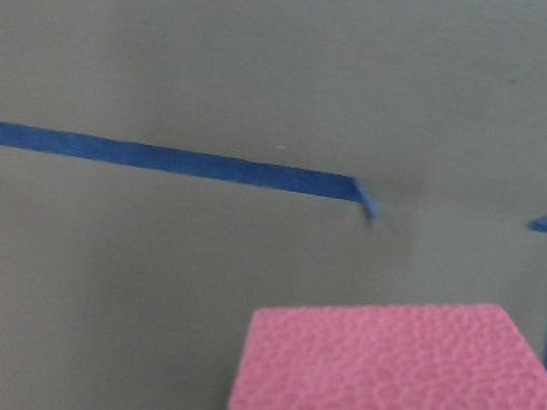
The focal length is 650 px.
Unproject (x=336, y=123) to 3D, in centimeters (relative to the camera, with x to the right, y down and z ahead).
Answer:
(2.6, -3.4, 26.6)

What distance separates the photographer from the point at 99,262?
0.946 feet

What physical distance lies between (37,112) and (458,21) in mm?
181

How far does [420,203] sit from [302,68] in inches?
2.91

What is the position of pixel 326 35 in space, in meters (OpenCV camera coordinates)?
(0.022, -0.069, 0.262)

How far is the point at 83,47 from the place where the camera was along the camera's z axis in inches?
10.98

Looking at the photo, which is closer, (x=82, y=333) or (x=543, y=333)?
(x=543, y=333)

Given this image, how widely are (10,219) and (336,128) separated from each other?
14.5cm

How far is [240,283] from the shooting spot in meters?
0.280

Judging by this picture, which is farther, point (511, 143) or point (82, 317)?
point (82, 317)

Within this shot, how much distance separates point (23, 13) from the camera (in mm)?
281

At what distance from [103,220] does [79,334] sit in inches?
2.00

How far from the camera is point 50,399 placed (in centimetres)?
29.9

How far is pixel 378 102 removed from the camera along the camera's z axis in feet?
0.859

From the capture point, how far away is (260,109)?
10.63 inches

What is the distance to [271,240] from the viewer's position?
0.276 metres

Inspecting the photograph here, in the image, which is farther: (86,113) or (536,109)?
(86,113)

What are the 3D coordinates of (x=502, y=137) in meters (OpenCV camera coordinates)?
(0.092, -0.027, 0.255)

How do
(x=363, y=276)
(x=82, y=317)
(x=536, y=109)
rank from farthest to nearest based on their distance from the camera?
(x=82, y=317) → (x=363, y=276) → (x=536, y=109)

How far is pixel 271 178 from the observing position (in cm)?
27.3

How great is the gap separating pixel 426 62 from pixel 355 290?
0.098m

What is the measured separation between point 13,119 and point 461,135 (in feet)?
0.621

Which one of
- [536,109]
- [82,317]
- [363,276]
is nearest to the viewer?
[536,109]
